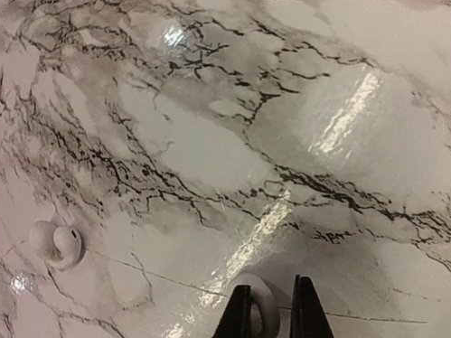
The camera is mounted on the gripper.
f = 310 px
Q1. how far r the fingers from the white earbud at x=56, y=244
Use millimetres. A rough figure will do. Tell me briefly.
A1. Approximately 90 mm.

